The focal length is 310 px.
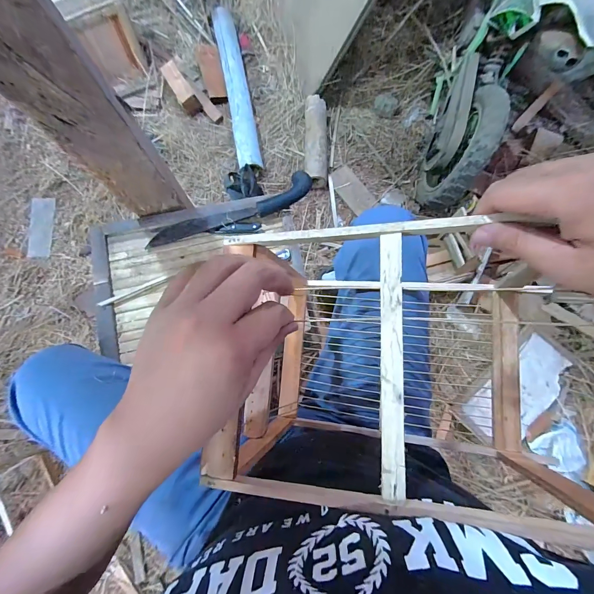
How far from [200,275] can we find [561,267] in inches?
9.16

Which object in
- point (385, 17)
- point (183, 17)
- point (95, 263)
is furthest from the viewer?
point (183, 17)

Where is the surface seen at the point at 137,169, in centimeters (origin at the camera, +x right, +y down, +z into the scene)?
(-26.6, -21.2, 51.8)

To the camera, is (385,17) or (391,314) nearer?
(391,314)

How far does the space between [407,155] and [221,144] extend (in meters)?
0.678

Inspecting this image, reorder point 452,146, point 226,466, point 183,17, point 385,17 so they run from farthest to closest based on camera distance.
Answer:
point 183,17, point 385,17, point 452,146, point 226,466

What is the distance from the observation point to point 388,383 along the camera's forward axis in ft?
0.756

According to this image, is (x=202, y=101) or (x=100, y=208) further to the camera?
(x=202, y=101)

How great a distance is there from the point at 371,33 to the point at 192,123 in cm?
68.3

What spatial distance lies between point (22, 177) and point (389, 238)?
55.80 inches

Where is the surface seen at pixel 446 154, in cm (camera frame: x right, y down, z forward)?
(44.5, -42.2, 92.1)

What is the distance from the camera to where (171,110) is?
112.8 centimetres

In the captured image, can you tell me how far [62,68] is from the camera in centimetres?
35.3

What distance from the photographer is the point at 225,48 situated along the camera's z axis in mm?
1148

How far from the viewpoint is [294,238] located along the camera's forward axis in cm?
26.9

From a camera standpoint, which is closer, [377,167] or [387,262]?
[387,262]

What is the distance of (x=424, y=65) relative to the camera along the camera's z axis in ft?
3.868

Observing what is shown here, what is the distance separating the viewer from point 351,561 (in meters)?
0.178

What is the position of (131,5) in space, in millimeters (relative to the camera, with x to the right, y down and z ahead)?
(-653, -1152, 1224)

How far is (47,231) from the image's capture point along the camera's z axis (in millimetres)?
1024

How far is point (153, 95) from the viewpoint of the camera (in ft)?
3.682

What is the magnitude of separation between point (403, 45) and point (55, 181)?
132.5cm

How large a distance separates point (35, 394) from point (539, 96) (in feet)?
5.166
